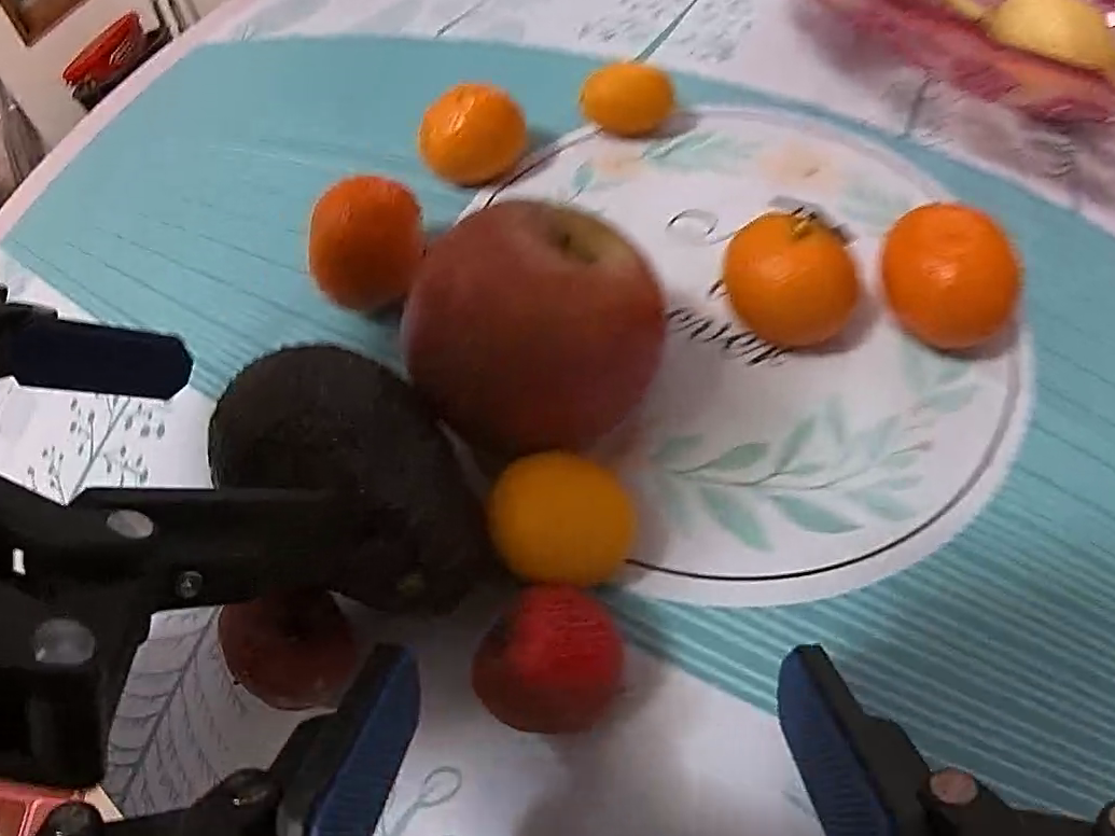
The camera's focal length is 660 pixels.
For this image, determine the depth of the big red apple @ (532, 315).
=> The range from the camera to the big red apple @ (532, 315) is 0.139 m.
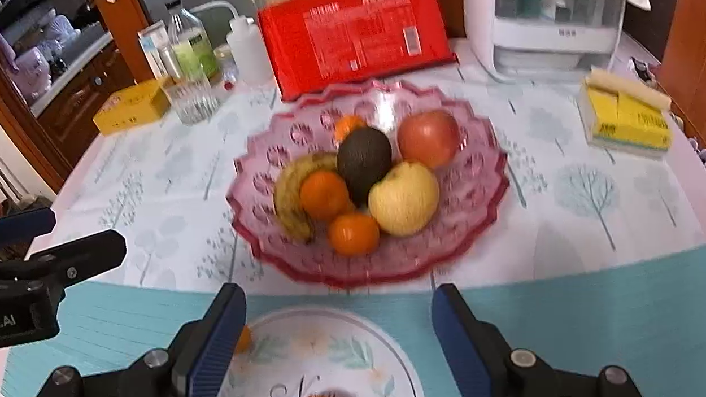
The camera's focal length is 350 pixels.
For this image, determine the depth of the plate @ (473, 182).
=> The range from the camera to the plate @ (473, 182) is 0.321 m.
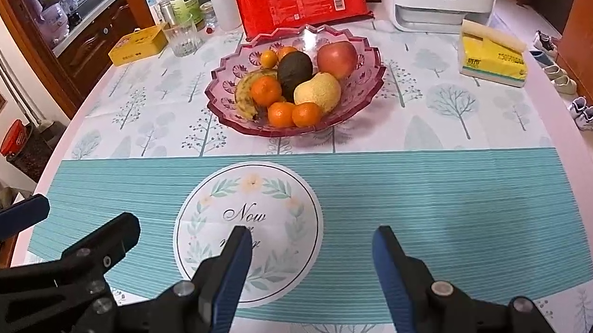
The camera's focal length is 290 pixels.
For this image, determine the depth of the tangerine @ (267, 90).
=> The range from the camera to the tangerine @ (267, 90) is 0.407 m.
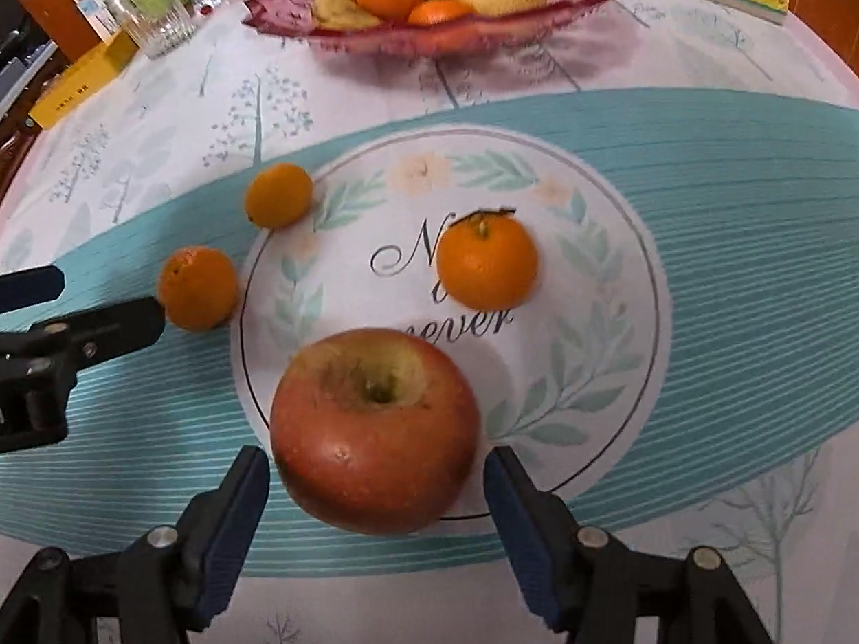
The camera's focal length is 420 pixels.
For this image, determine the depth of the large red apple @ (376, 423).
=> The range from the camera to the large red apple @ (376, 423) is 0.106 m.
